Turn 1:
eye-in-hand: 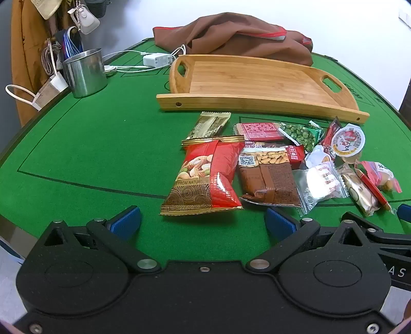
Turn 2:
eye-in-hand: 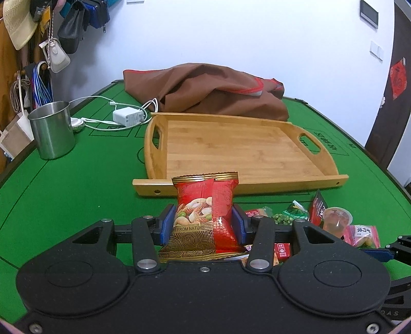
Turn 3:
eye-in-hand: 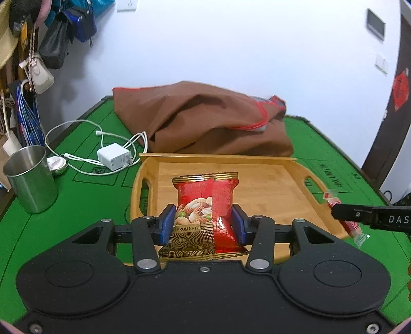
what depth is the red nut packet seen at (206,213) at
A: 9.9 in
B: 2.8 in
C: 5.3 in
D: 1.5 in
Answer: C
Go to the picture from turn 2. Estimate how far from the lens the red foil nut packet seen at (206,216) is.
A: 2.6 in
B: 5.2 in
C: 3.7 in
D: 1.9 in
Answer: B
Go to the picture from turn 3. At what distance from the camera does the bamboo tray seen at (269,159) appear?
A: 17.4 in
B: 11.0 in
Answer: A
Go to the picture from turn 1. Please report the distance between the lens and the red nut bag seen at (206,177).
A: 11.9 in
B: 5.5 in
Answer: B
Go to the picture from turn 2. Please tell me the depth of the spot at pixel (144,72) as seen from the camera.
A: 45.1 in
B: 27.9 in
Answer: B
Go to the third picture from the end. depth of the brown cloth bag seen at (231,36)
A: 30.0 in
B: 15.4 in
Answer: B
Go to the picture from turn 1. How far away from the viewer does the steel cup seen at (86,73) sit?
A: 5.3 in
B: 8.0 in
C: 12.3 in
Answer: C
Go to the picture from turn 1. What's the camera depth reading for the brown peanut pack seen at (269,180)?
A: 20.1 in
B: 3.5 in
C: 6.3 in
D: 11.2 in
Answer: C
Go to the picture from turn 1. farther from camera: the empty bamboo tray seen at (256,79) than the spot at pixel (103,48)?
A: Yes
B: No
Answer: B
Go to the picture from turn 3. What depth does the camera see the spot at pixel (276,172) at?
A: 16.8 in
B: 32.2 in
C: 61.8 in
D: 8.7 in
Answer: A
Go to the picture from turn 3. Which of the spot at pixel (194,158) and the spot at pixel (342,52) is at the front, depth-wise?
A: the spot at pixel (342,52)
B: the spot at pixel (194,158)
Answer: B
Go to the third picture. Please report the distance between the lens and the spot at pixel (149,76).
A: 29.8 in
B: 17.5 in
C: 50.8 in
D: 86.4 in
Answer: A
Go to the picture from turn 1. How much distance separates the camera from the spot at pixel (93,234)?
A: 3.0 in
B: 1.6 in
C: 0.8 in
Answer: A
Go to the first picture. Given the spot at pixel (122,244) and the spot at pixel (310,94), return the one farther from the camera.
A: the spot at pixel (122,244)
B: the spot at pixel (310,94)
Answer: B
